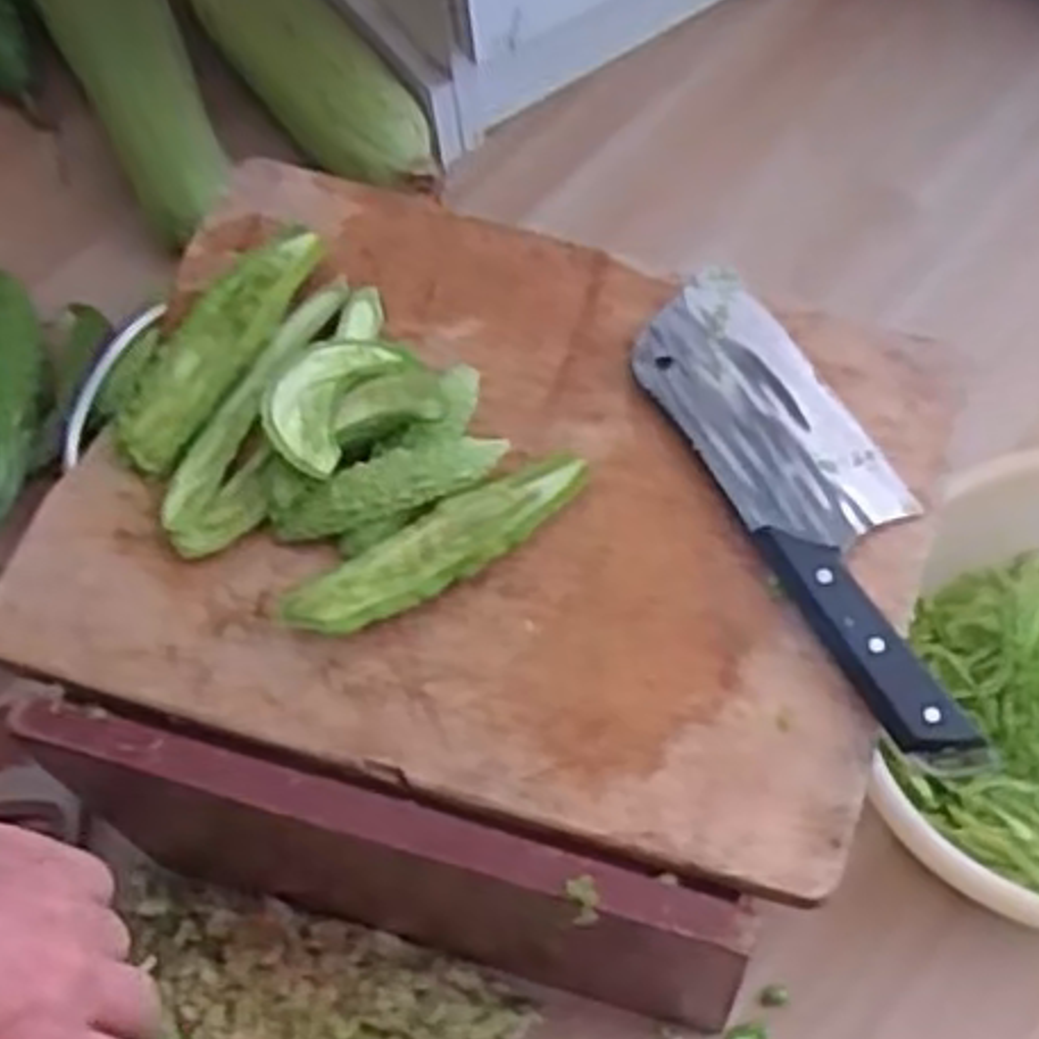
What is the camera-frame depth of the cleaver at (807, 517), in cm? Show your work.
Edge pixels: (669, 298), (984, 748)
True span parallel to the image plane ≈ 25.7 cm
Span in the image = sqrt((984 - 669)^2 + (748 - 298)^2) = 549 px
Focal length ≈ 1400 px
Distance = focal length * true span / span in the image = 1400 * 25.7 / 549 = 65.5 cm
